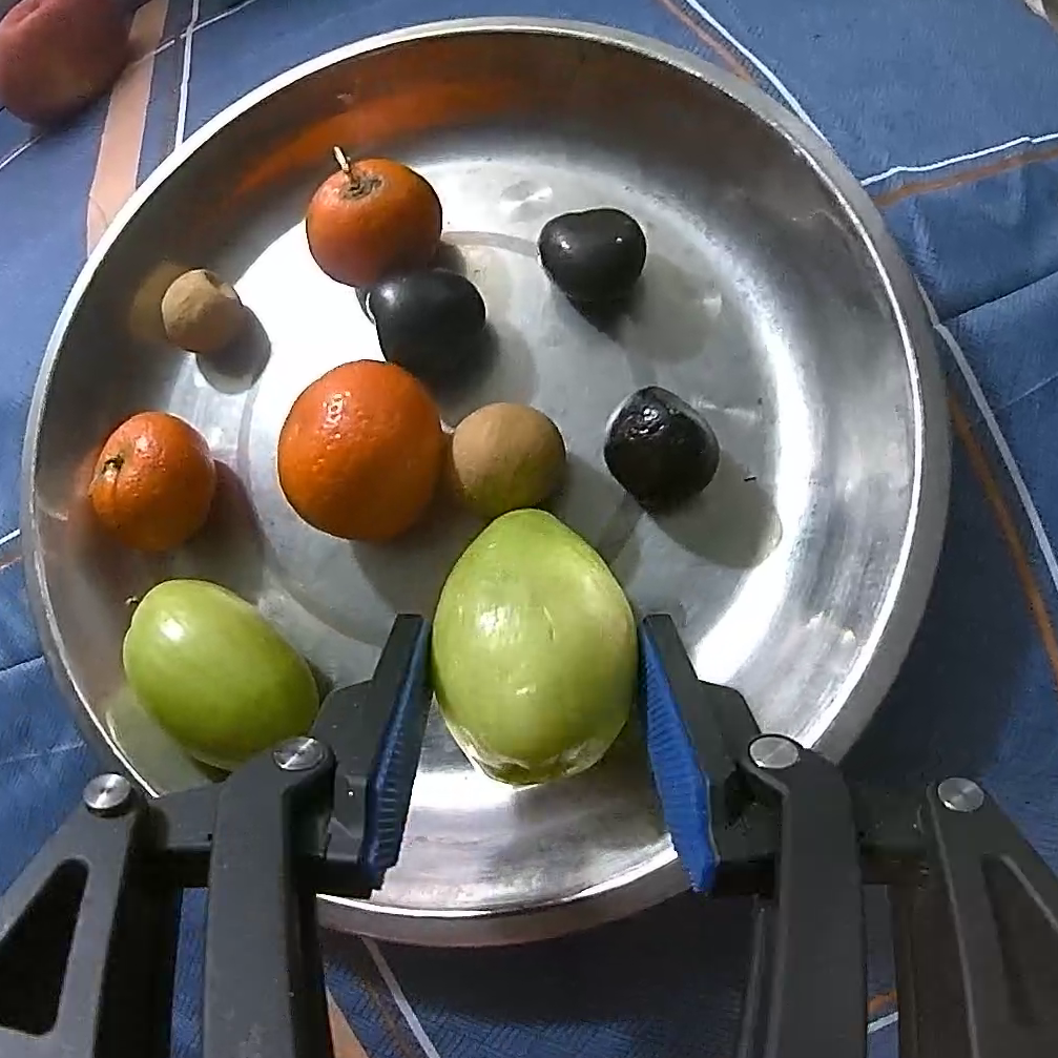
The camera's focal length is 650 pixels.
<question>Look at the green mango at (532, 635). Is the tray at (778, 303) closer to the camera than that, or farther?</question>
<answer>Farther</answer>
<question>If the robot picked up the green mango, which horizontal direction would it need to carry it to reach the tray at (778, 303)?</question>
<answer>Right</answer>
<question>Would you say the green mango is narrower than 1.8 cm? Answer yes or no.</question>
<answer>No</answer>
<question>For the green mango to reach the tray at (778, 303), which vertical direction in the image does it need to move?</question>
<answer>Up</answer>
